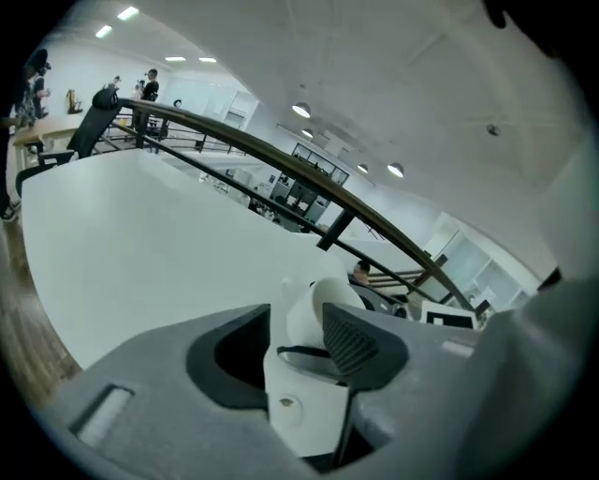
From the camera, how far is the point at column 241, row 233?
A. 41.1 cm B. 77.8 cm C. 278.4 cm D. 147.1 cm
A

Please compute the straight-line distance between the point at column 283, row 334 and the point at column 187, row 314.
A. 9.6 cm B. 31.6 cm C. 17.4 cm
C

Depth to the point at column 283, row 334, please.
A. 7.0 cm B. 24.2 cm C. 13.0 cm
B

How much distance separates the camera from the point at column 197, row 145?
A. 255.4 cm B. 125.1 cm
A

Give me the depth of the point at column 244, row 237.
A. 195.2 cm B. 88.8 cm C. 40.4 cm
C

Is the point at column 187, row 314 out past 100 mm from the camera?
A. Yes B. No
A

